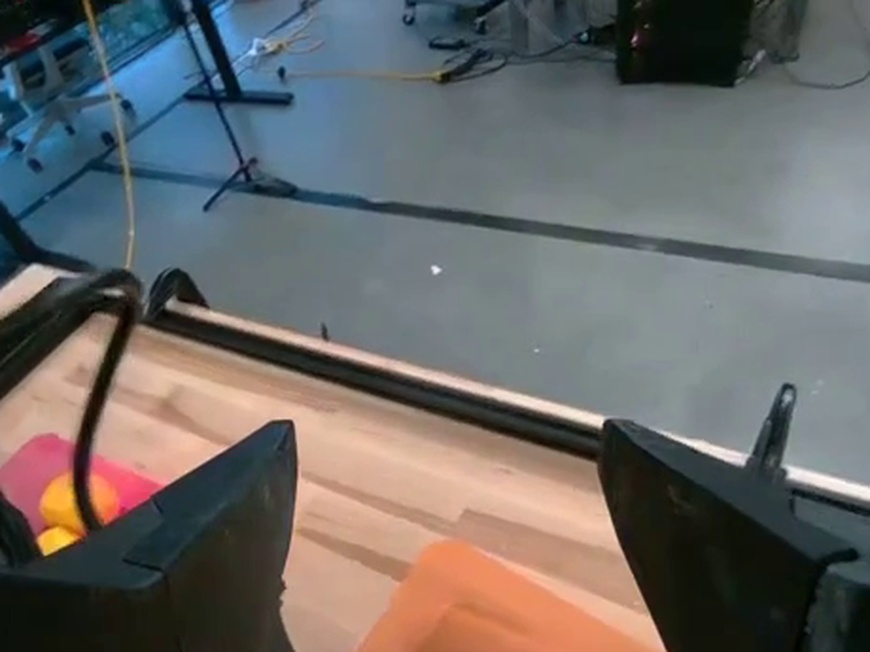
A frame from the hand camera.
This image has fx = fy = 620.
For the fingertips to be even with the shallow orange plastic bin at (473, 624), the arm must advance 22 centimeters.
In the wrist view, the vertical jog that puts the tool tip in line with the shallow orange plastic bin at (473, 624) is 26 centimeters down.
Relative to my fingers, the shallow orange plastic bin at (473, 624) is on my right.
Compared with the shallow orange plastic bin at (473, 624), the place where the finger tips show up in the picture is higher.
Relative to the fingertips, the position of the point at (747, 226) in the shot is higher.
